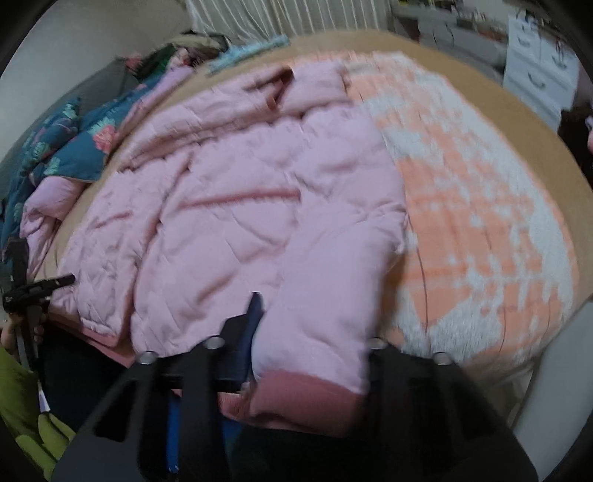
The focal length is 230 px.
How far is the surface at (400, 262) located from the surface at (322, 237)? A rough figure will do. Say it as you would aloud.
three inches
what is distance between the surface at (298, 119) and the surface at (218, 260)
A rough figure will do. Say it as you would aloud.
ten inches
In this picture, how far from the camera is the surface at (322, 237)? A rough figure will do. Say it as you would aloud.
six inches
